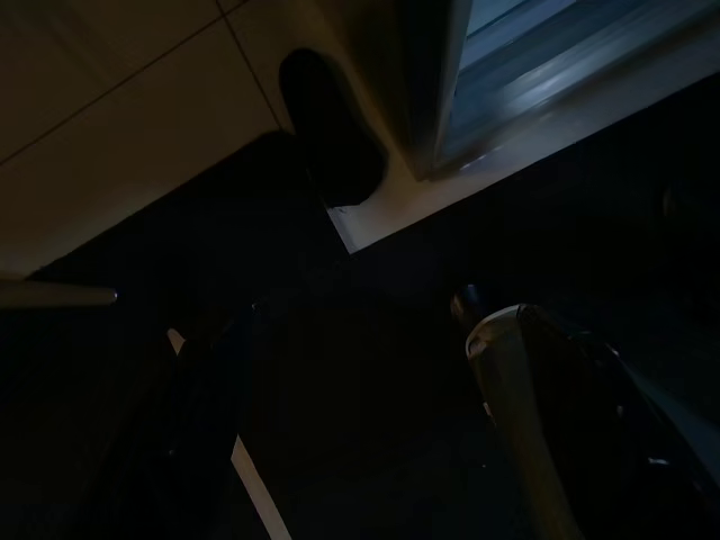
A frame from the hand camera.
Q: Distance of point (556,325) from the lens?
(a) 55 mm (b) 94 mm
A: b
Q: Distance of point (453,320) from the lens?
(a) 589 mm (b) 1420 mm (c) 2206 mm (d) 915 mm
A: a
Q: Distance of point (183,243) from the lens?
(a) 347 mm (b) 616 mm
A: b
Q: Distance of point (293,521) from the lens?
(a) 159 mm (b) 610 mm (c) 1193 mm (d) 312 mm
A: b
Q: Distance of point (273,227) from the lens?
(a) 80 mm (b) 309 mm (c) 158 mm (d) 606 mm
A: d
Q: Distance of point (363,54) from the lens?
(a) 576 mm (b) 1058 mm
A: a
